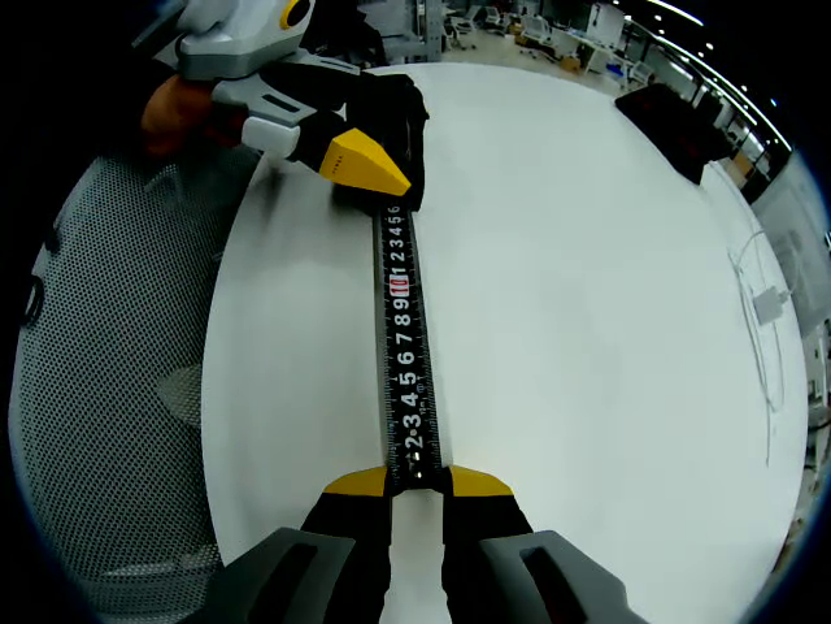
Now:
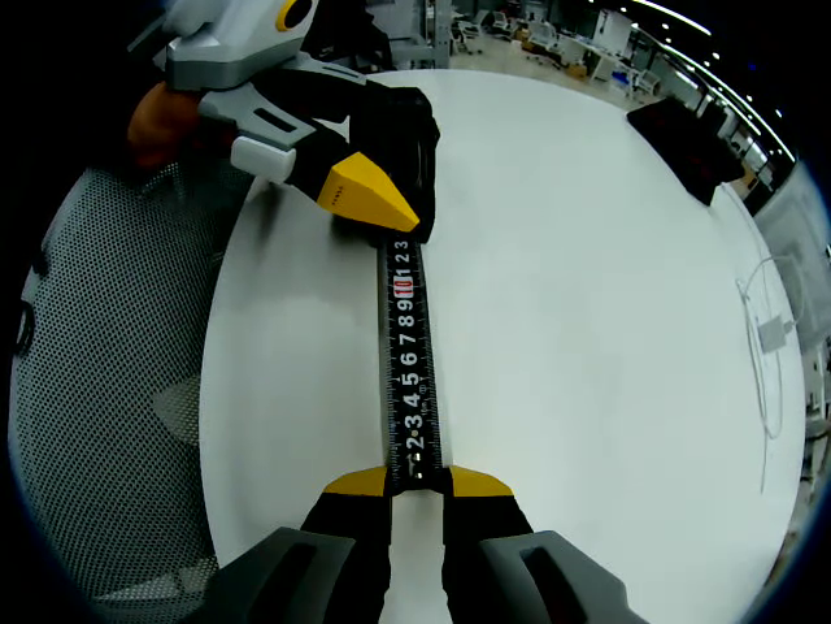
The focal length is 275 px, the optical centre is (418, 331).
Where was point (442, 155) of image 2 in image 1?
[431, 136]
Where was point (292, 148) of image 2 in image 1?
[297, 125]
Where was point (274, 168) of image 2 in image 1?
[281, 142]
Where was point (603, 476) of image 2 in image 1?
[603, 436]
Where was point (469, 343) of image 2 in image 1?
[462, 302]
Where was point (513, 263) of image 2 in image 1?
[503, 231]
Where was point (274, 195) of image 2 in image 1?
[275, 180]
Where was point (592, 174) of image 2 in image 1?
[580, 155]
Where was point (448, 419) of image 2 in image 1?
[443, 373]
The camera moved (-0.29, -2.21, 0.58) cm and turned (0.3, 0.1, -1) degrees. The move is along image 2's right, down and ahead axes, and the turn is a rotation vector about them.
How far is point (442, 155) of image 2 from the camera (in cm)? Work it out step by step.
Match in image 1: (431, 136)
Lens distortion: too large to triangulate
Depth ~ 20.3 cm
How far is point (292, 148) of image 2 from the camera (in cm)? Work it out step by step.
Match in image 1: (297, 125)
Lens distortion: too large to triangulate
Depth ~ 9.1 cm
